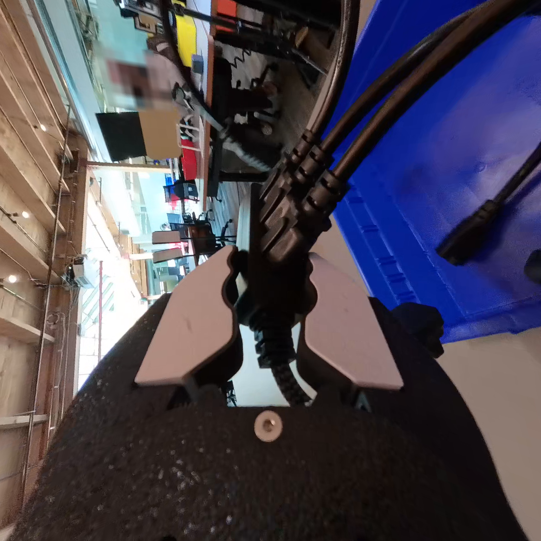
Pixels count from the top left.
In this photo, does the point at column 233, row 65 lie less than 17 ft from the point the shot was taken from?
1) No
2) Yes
2
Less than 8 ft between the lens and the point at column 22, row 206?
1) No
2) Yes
1
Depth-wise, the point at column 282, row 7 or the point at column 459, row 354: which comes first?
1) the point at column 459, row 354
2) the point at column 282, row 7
1
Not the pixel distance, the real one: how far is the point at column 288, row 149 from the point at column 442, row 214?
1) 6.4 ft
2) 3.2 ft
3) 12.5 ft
1
